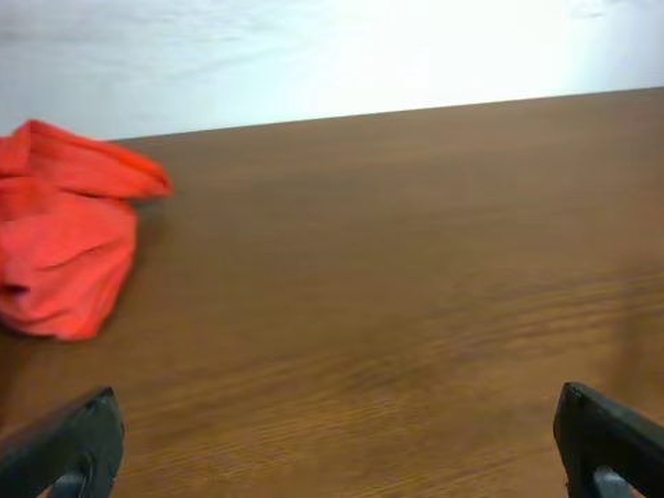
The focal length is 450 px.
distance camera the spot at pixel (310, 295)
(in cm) Around 32.9 centimeters.
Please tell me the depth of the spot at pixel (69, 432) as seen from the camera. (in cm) Depth: 7.9 centimeters.
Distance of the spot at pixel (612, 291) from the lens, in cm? It's 33.2 centimeters away.
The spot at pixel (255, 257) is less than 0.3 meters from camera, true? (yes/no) No.
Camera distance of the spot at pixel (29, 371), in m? The depth is 0.276 meters.
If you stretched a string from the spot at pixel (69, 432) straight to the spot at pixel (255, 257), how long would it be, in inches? Looks like 11.3 inches.
